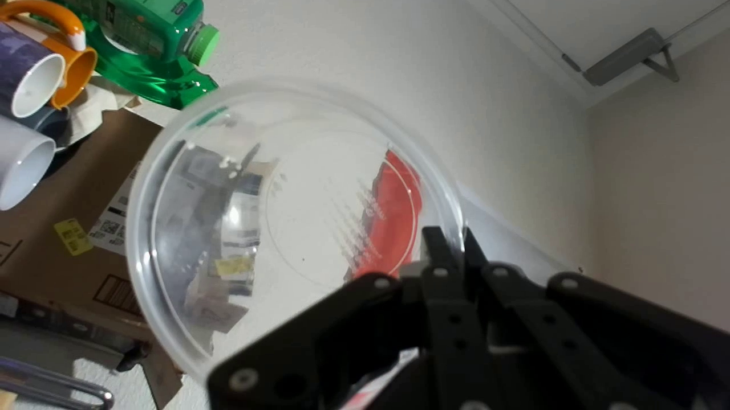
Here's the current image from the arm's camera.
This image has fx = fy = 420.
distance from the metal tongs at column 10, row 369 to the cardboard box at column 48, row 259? about 0.180 m
